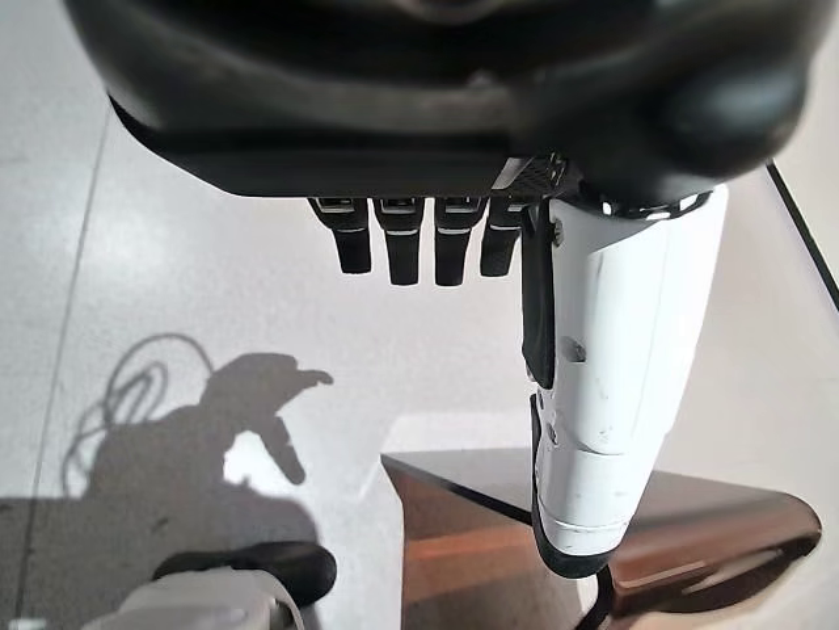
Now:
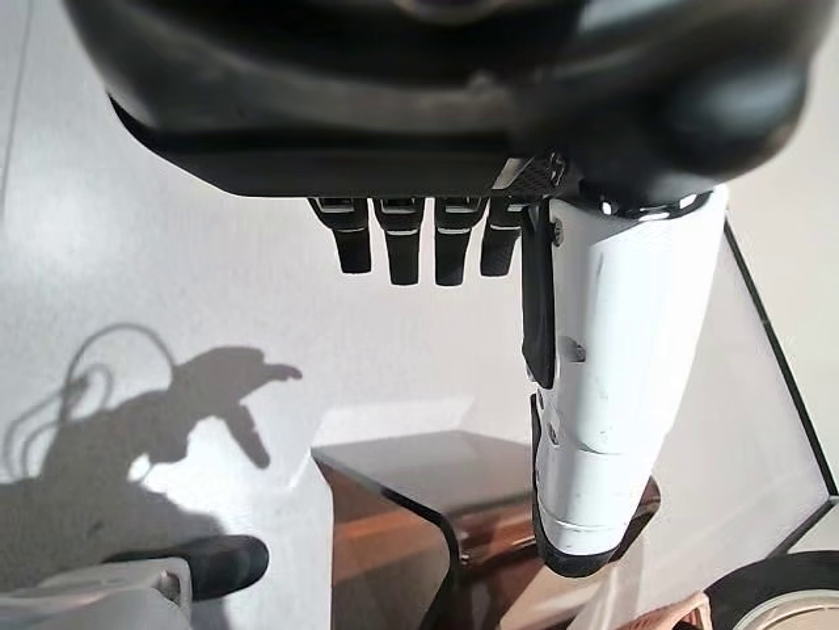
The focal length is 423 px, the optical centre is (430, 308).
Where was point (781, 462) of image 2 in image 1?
out of view
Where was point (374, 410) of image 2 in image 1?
[446, 417]
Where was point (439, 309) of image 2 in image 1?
[514, 313]
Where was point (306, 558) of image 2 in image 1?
[374, 577]
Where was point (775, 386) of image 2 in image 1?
out of view
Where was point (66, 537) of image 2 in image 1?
[131, 532]
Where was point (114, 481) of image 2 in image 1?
[182, 475]
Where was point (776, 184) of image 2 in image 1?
out of view
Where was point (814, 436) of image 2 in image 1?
out of view
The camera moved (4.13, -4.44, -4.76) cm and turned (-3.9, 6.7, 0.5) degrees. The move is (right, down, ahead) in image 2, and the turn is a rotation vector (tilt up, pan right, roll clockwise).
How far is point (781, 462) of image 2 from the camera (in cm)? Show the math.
Same point in image 1: out of view, so can't triangulate
Depth by eye ≈ 132.3 cm
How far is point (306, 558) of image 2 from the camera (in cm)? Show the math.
Same point in image 1: (374, 577)
Lens distortion: small
Without the rotation = (374, 577) rotated by (3.9, -6.7, -0.5) degrees = (328, 544)
Disparity in x = 328 − 306 = 22 px
Pixels from centre = 328 − 430 = -102 px
Depth = (focal length × move right − pixels from centre × move ahead) / disparity = (423 × 4.13 − (-102) × (-4.76)) / 22 = (1746.99 − 485.52) / 22 = 1261.47 / 22 = 57.3 cm
